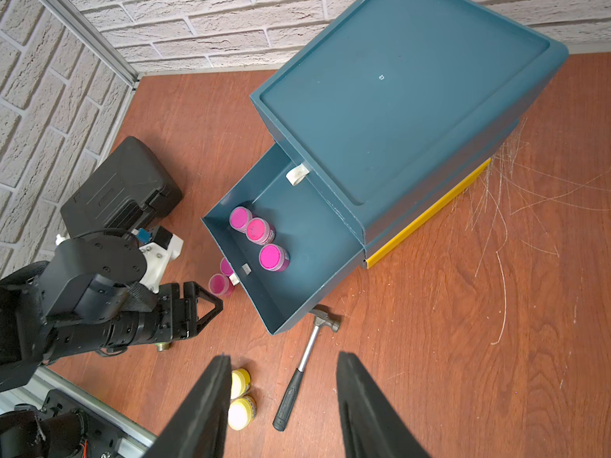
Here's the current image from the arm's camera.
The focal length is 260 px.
[request] Estimate how far the hammer sits to the left or right of the gripper tips. Tell me briefly.
[reply] Probably 5.4 cm to the right.
[request] How much approach distance remains between the fingertips and the hammer? Tell me briefly.
[reply] 22.6 cm or so.
